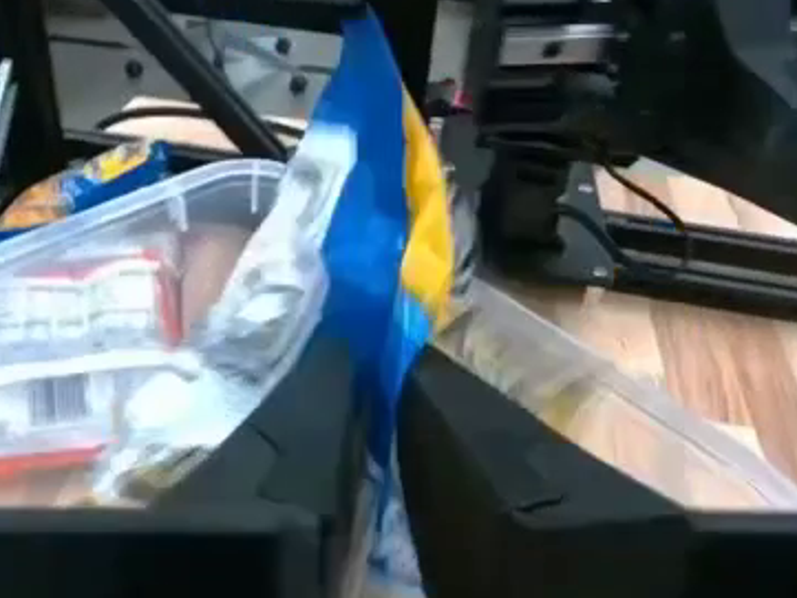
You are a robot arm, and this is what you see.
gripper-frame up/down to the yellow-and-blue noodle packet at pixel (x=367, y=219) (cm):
2.3 up
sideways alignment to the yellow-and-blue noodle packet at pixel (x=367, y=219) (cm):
0.1 left
